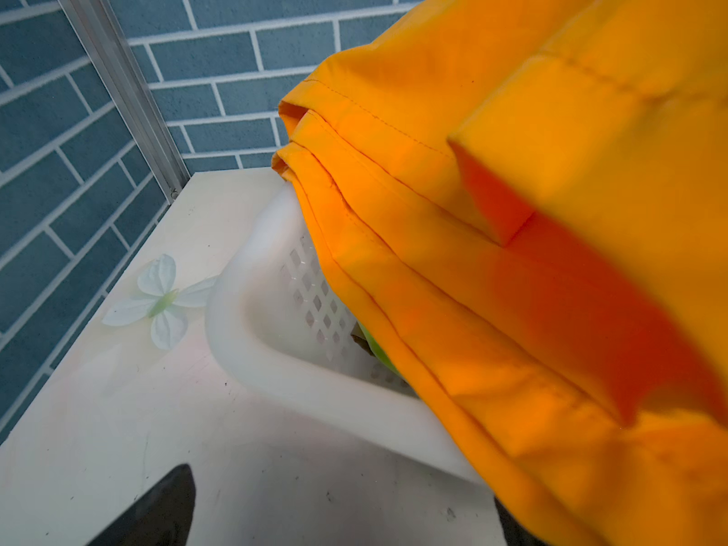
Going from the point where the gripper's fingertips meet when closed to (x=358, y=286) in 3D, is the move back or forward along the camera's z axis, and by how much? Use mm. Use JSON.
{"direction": "forward", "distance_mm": 21}

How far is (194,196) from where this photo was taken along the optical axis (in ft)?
1.230

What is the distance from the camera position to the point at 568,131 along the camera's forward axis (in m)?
0.053

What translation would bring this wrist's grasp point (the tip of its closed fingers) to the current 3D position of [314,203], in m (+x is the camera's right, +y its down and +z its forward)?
(-0.015, -0.085, 0.044)

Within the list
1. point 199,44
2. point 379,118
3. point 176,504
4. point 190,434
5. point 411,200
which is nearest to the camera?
point 176,504

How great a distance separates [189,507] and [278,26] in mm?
385

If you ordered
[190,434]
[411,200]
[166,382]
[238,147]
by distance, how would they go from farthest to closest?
1. [238,147]
2. [166,382]
3. [190,434]
4. [411,200]

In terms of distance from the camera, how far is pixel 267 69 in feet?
1.134

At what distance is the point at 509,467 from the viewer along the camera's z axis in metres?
0.061

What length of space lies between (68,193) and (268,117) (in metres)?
0.225

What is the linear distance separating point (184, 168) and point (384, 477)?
42.5 cm

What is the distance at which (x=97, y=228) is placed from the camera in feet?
1.084

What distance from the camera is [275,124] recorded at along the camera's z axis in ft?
1.256

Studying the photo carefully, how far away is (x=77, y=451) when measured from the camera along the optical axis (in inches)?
6.71

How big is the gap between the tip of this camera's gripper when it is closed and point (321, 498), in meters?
0.081

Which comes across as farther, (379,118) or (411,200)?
(379,118)

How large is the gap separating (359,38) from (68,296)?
1.276ft

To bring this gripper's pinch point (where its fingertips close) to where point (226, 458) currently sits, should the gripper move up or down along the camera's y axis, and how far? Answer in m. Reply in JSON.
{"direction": "down", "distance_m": 0.043}

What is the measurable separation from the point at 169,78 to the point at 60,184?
0.506 ft

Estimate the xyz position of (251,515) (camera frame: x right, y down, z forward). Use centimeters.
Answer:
(-5.7, 11.6, 14.5)

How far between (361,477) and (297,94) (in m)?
0.200

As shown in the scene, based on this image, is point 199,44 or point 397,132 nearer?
point 397,132

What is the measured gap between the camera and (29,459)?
168mm

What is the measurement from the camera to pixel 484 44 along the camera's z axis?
0.438 feet

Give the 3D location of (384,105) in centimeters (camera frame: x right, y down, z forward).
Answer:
(0.9, -7.3, 15.0)

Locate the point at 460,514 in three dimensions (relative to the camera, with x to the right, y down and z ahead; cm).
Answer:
(4.7, 11.0, 14.5)
